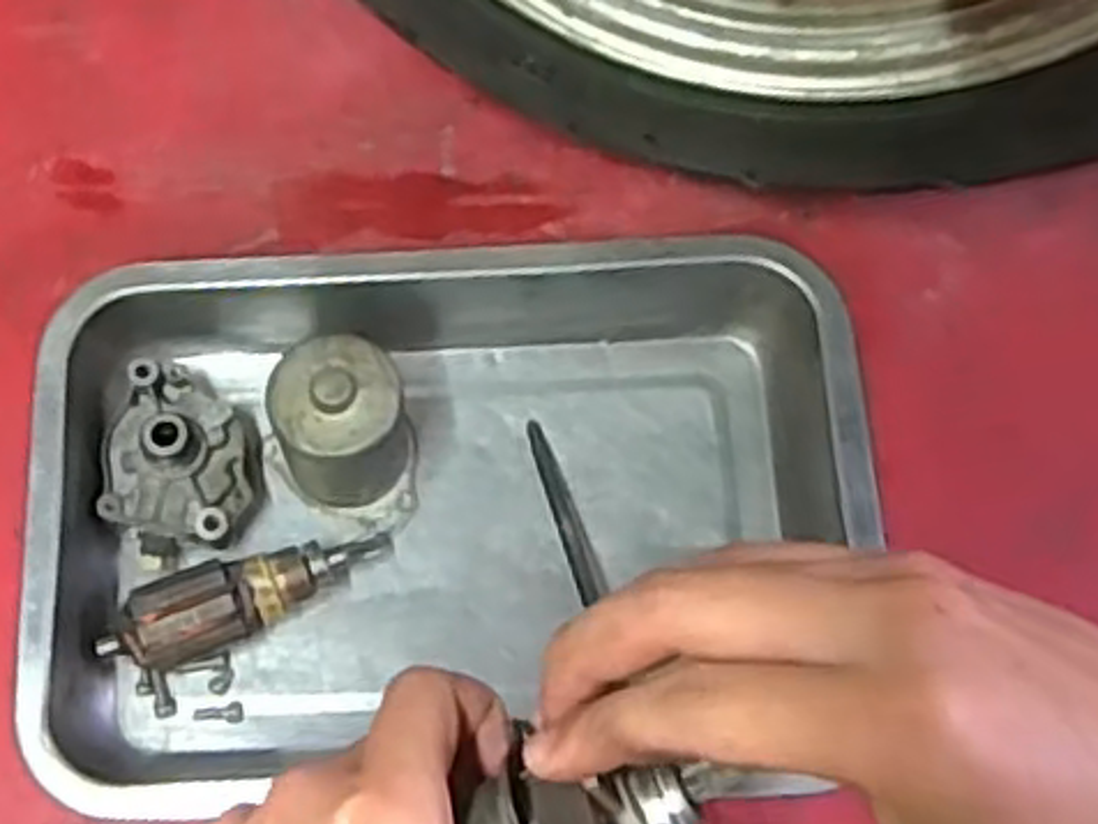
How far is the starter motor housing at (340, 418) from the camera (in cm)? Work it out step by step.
Endpoints: (340, 333), (340, 516)
Actual size: about 7.0 cm
Size in pixels = 516 - 333 = 183 px
Focal length: about 1330 px
Depth = focal length * actual size / size in pixels = 1330 * 7.0 / 183 = 50.9 cm
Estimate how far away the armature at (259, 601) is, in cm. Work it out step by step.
Endpoints: (95, 652), (391, 542)
Actual size: about 12.0 cm
Size in pixels = sqrt((391 - 95)^2 + (652 - 542)^2) = 316 px
Depth = focal length * actual size / size in pixels = 1330 * 12.0 / 316 = 50.5 cm
